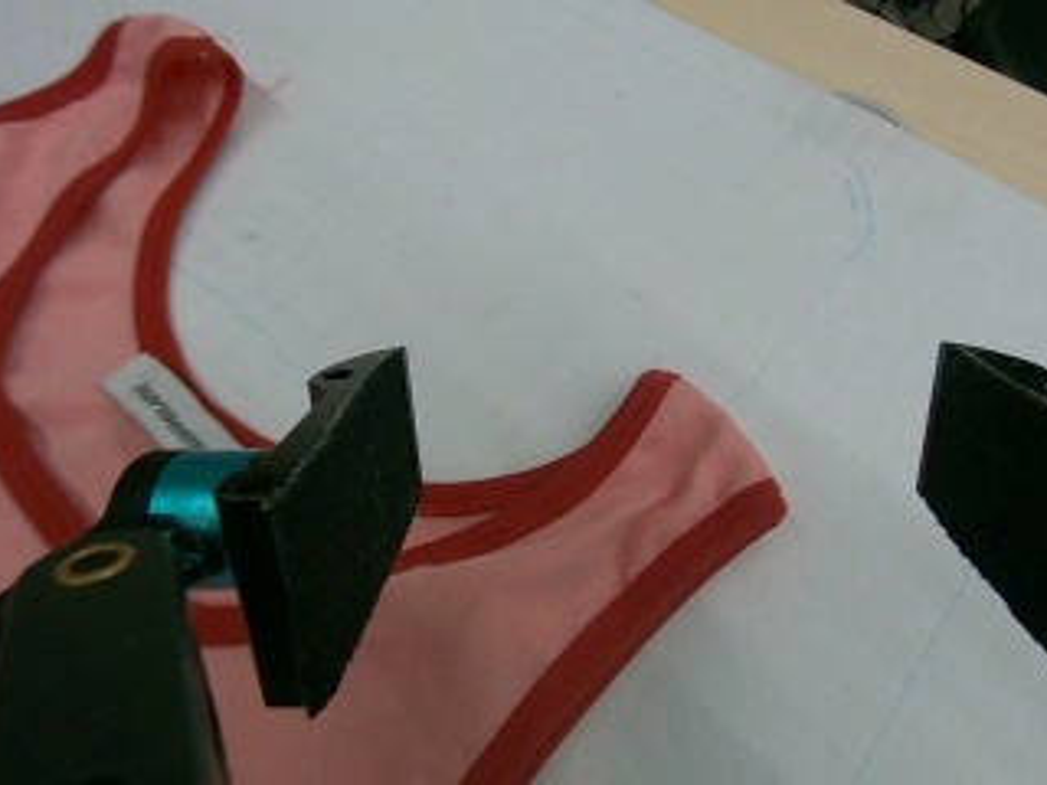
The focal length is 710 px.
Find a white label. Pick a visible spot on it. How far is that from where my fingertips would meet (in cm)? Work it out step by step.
Where the fingertips would meet: pixel (657, 433), depth: about 11.2 cm
White label: pixel (145, 387), depth: about 19.4 cm
Ahead = object depth - fingertip depth = 19.4 - 11.2 = 8.2 cm
Right of the fingertips: about -13.4 cm
Down from the fingertips: about -0.8 cm
Total distance = sqrt(ahead^2 + right^2 + down^2) = sqrt(8.2^2 + (-13.4)^2 + (-0.8)^2) = 15.7 cm
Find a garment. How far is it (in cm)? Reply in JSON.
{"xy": [557, 557], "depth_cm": 16.3}
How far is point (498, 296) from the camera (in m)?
0.213
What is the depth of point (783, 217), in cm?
23.2
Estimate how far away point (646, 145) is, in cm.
24.7
